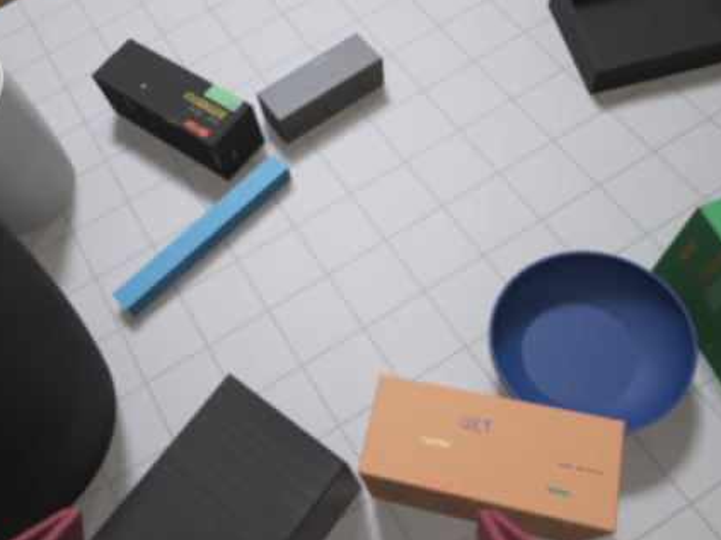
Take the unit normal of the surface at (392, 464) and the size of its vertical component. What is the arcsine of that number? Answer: 90 degrees
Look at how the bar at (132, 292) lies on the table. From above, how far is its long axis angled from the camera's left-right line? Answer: 45 degrees
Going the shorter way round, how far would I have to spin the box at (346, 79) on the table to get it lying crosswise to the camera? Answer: 35 degrees
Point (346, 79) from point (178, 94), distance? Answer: 12 cm
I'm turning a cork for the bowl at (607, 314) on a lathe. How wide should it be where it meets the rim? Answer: 10 cm
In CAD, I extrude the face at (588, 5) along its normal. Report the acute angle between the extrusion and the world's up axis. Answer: 1 degree
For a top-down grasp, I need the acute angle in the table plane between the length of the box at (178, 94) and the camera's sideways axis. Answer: 37 degrees
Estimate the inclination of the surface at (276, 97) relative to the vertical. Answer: 89 degrees
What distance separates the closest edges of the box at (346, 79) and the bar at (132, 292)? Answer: 2 cm
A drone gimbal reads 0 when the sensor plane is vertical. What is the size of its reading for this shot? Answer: 62 degrees
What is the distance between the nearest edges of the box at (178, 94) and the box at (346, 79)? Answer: 1 cm
